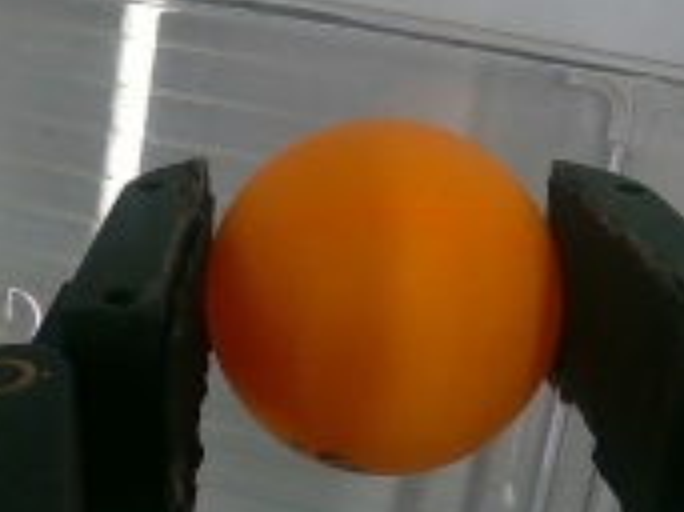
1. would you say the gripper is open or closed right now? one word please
open
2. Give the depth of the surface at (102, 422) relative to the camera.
6.7 centimetres
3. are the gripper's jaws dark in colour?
yes, both jaws are a dark, nearly black colour.
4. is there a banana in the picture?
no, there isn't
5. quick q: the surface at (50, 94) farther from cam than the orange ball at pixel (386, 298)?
yep
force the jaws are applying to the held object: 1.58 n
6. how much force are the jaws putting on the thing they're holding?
the jaws are applying 1.58 n.
